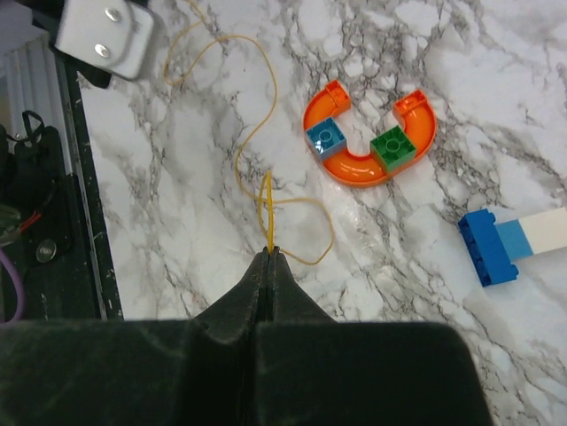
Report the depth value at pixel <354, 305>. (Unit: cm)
That's 33.8 cm.
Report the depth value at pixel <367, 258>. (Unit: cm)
The depth is 34.7 cm.
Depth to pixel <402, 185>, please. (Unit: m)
It's 0.358 m away.
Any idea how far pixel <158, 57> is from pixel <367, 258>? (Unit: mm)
~406 mm
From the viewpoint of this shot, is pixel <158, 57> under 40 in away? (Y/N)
Y
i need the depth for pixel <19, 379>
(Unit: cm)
Somewhere near 3.1 cm.
